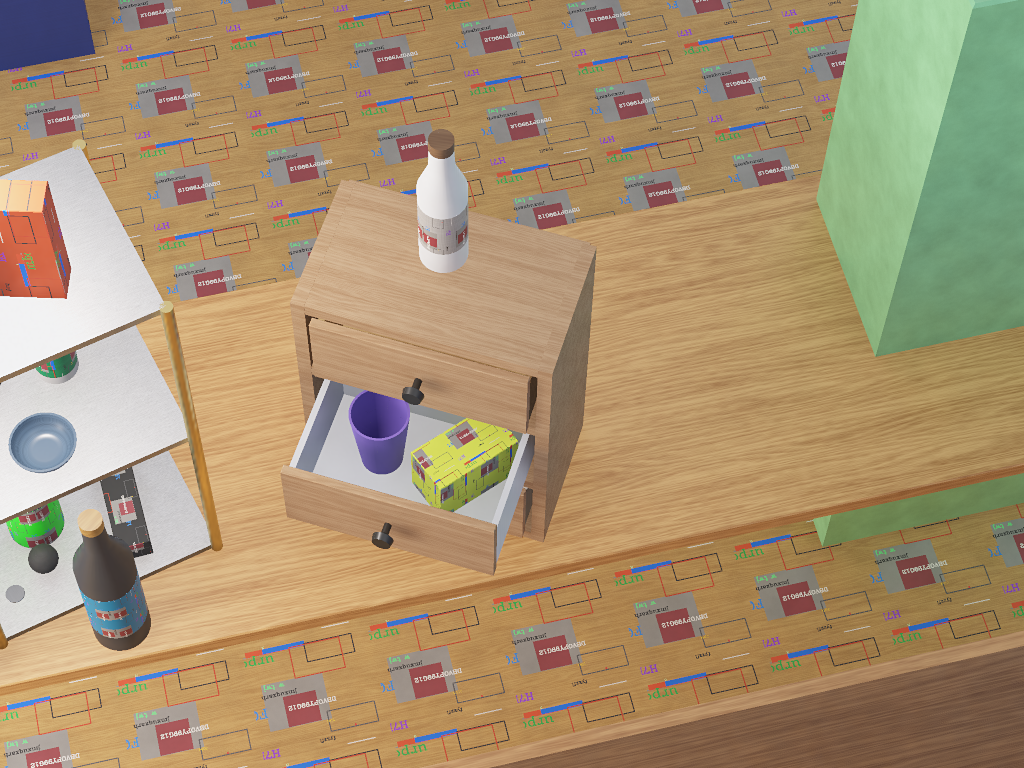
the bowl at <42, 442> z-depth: 2.92 m
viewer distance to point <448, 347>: 2.84 m
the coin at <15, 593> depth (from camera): 3.14 m
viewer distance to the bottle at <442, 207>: 2.77 m
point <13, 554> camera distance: 3.17 m
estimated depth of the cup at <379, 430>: 3.08 m
